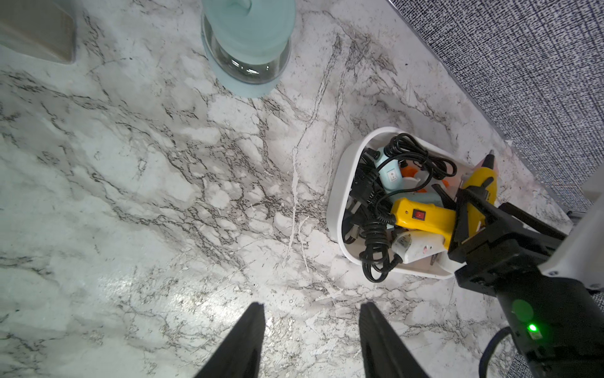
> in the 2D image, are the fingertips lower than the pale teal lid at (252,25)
yes
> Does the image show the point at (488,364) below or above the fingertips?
below
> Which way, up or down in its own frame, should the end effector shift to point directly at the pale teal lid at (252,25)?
up
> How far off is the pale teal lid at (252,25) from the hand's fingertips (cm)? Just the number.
17.5
